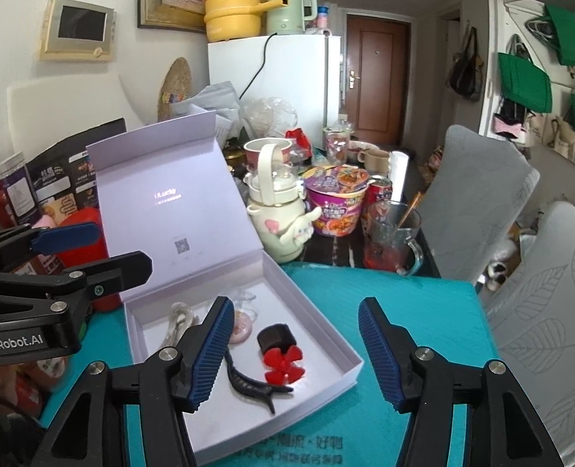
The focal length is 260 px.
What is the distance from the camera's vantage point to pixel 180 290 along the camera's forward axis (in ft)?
1.114

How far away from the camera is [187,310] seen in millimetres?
308

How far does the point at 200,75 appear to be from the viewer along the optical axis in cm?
92.6

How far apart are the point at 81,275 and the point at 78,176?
0.377 m

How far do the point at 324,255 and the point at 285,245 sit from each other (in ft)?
0.316

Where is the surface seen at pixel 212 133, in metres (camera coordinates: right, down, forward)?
(-0.132, -0.174, 0.423)

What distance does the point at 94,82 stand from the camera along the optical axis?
1.400 feet

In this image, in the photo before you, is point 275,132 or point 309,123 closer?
point 275,132

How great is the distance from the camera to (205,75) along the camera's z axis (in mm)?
960

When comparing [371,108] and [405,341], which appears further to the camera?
[371,108]

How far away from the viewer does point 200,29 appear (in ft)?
2.585

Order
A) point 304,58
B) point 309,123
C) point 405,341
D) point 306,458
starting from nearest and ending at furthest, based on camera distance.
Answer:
point 405,341, point 306,458, point 304,58, point 309,123

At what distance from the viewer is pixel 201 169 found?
40.0 centimetres

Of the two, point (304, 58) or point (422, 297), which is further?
point (304, 58)

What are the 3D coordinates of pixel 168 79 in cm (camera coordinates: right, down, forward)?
(-29.5, -37.4, 51.6)

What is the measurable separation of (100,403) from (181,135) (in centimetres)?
42.1

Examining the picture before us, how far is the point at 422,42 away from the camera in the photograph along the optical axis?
2.345m

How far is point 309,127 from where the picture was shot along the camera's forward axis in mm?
936

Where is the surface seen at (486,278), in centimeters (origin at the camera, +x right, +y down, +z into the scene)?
(125.0, 28.6, 129.2)

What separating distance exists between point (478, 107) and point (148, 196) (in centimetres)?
205.0

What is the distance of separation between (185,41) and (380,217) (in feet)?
3.167

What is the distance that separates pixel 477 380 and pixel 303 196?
0.357m

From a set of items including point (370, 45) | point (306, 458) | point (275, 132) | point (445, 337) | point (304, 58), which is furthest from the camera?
point (370, 45)
